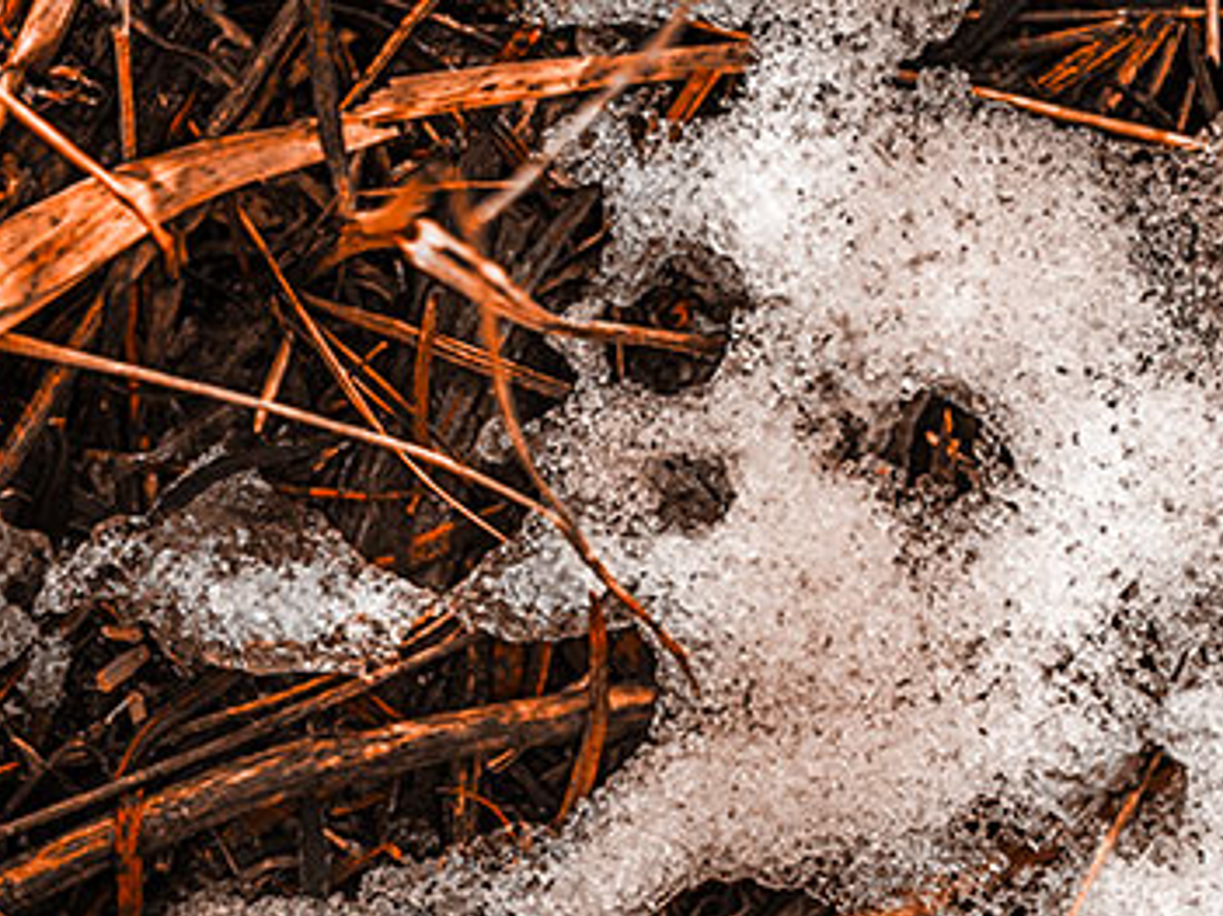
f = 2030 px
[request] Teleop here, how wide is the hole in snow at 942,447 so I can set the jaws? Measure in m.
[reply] Around 0.024 metres
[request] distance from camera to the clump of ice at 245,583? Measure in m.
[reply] Around 0.386 metres
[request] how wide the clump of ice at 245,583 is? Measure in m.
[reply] Around 0.036 metres
